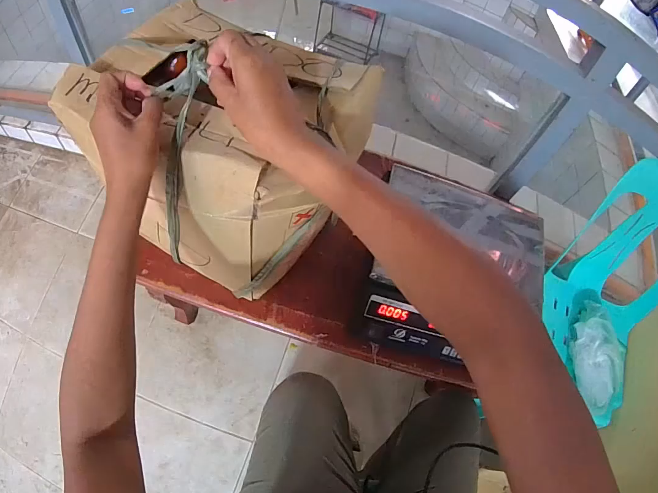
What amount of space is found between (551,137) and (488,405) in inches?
88.55

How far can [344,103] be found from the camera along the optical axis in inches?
17.41

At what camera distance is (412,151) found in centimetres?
127.0

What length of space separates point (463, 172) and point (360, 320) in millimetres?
864

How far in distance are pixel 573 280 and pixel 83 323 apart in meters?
1.010

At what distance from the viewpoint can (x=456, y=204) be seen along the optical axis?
2.172ft

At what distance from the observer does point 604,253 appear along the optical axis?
77.4cm

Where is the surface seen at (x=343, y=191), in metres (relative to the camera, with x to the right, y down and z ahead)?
(0.011, -0.042, 0.292)

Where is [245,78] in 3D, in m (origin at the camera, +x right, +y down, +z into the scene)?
(-0.066, -0.143, 0.292)

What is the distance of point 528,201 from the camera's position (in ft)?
4.281

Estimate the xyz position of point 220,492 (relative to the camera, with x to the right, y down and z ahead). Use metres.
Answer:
(-0.274, 0.681, 0.850)

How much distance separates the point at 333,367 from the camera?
1.039 m

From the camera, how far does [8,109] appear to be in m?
1.089

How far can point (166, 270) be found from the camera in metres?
0.640

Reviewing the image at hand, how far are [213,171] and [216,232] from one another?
10.2 cm

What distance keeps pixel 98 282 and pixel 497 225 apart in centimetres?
65.5

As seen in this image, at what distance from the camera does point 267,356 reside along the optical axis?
1009 millimetres

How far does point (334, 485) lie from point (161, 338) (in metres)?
0.712
